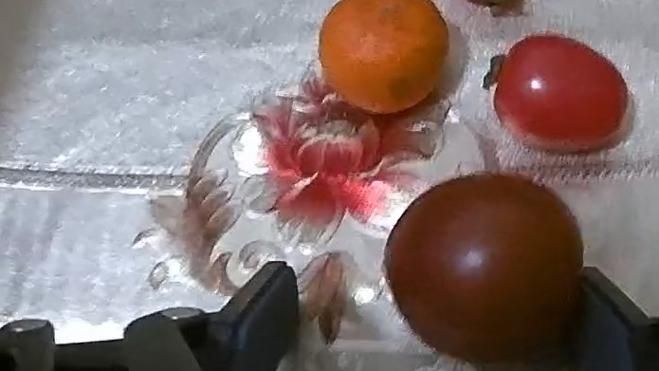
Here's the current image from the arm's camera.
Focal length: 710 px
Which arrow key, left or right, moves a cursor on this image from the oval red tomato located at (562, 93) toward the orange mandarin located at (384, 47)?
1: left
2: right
1
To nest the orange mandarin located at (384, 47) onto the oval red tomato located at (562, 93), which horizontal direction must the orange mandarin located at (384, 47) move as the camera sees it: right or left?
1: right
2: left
1
